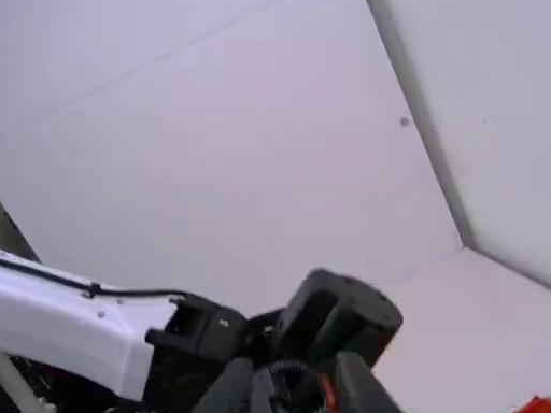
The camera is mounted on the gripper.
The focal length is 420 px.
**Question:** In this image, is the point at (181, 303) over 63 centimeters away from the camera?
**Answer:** no

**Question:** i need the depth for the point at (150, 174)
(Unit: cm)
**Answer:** about 79.2 centimeters

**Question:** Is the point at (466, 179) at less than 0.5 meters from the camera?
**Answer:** no

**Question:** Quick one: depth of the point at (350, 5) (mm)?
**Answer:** about 779 millimeters

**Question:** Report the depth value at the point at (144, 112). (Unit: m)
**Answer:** about 0.772 meters

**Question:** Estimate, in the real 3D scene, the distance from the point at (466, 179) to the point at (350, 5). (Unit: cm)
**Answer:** about 38.9 centimeters

